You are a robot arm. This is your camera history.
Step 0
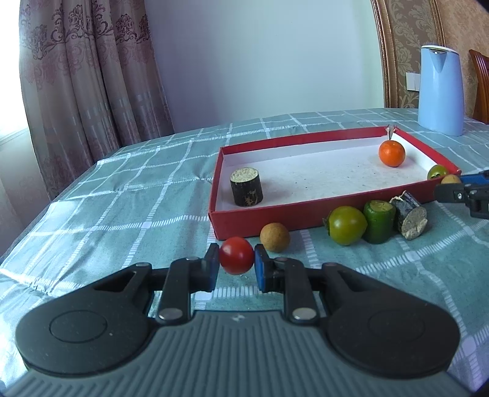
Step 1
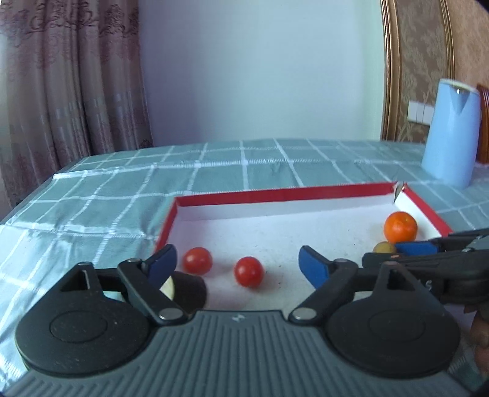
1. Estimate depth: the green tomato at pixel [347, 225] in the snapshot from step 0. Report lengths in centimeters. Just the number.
17.5
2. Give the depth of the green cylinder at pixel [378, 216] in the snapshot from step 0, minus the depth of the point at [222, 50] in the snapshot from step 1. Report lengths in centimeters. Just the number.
-78.3
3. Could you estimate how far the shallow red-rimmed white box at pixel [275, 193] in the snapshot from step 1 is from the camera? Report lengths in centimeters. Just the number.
27.9
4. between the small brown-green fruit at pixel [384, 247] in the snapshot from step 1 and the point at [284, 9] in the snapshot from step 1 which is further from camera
point at [284, 9] in the snapshot from step 1
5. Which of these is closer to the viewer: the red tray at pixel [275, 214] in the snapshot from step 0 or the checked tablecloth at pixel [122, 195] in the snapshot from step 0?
red tray
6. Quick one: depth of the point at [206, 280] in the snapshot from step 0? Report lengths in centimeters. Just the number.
9.8
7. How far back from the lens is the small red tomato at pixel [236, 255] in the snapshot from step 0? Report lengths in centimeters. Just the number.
14.0
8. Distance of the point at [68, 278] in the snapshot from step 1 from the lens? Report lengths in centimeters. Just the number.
7.1
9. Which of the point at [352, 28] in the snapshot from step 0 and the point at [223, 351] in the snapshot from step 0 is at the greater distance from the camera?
point at [352, 28] in the snapshot from step 0
